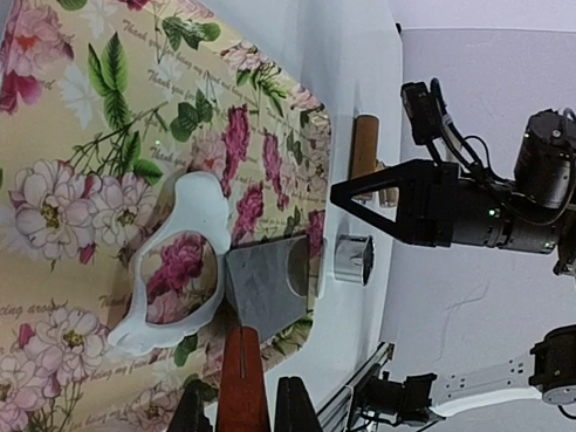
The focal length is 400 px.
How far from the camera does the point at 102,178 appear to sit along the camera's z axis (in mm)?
146

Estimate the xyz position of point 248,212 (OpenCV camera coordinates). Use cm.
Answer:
(-2.5, -0.2, 25.4)

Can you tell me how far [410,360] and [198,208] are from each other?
0.776m

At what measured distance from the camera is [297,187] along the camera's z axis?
33.2cm

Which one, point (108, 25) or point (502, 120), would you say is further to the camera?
point (502, 120)

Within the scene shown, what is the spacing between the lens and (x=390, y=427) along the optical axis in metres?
0.786

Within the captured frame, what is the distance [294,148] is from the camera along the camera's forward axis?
1.050ft

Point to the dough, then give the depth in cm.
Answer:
[175,273], 19.3 cm

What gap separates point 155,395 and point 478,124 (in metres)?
0.856

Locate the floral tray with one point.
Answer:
(57, 155)

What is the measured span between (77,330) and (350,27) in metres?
0.461

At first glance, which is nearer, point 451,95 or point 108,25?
point 108,25

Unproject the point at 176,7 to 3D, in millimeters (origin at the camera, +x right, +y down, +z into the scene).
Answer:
(-51, -98, 164)

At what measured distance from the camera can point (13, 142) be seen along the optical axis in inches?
4.28

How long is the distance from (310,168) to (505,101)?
26.83 inches

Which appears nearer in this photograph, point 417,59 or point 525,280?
point 525,280

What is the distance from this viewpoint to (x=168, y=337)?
187 millimetres

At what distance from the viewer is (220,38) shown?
200 millimetres

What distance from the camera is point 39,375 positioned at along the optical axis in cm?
12.2
